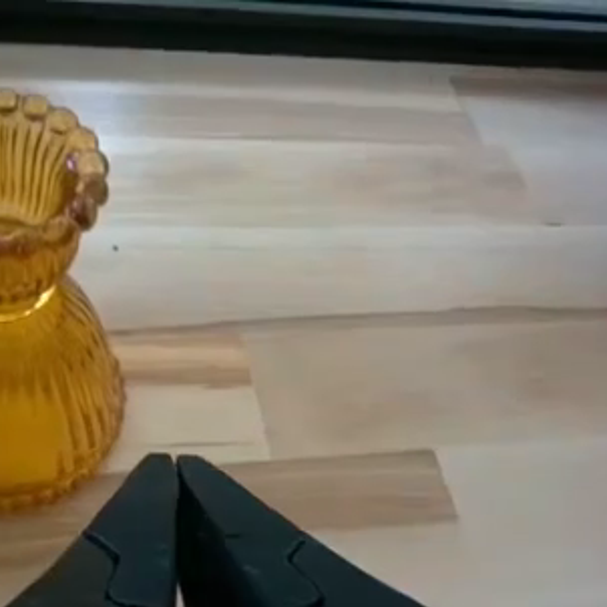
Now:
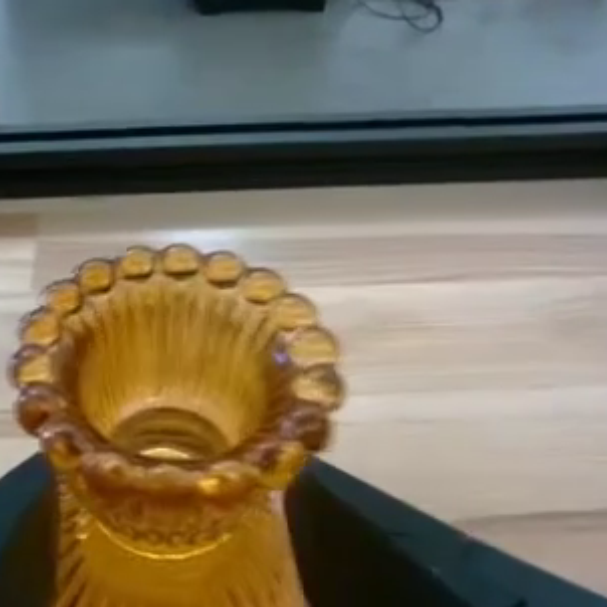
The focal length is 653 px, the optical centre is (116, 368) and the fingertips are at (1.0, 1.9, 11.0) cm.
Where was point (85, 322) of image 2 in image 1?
out of view
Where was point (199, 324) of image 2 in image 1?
[19, 148]
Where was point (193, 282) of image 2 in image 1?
[14, 116]
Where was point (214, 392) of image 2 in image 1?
[32, 202]
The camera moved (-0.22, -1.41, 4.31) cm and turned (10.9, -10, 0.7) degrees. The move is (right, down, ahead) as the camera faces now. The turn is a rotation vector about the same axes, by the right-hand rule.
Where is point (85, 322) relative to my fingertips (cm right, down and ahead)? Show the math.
Match in image 1: out of view, so can't triangulate
Depth by eye: about 10.0 cm
Right of the camera = (x - centre x) * depth / focal length = (85 - 116) * 10.0 / 653 = -0.5 cm
Down from the camera = (y - centre y) * depth / focal length = (322 - 368) * 10.0 / 653 = -0.7 cm
Offset = (right, down, depth) - fingertips = (-0.5, -0.7, 10.0) - (1.0, 1.9, 11.0) = (-1.5, -2.6, -1.0) cm
Would the fingertips close on that exact spot? no
